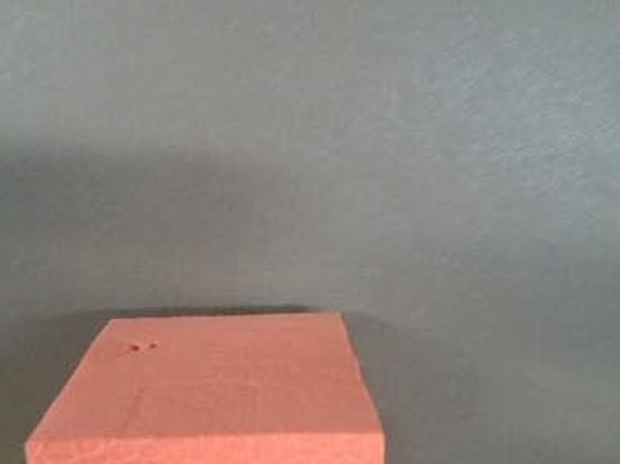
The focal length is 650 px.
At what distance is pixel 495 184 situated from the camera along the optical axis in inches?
6.88

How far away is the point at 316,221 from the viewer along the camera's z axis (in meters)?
0.172

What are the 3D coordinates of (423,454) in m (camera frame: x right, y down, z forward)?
(0.032, 0.063, 0.182)

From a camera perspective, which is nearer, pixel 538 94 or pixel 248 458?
pixel 248 458

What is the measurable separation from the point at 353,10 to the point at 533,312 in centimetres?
9.4

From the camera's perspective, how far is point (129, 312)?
0.171 metres

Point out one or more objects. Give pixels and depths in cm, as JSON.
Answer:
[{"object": "orange block", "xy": [206, 456], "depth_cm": 10.2}]

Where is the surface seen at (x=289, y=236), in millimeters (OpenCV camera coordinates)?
(-6, 1, 172)

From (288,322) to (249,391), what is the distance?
4.2 cm

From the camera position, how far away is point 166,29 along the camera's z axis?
16.5 cm

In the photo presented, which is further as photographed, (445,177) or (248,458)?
(445,177)

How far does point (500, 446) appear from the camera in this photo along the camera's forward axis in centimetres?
18.3

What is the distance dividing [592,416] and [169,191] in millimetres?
132

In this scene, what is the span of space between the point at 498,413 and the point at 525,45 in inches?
3.91

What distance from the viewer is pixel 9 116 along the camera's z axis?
6.48 inches

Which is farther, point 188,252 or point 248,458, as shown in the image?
point 188,252

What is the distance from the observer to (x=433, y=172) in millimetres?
173

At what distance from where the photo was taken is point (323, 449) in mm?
105
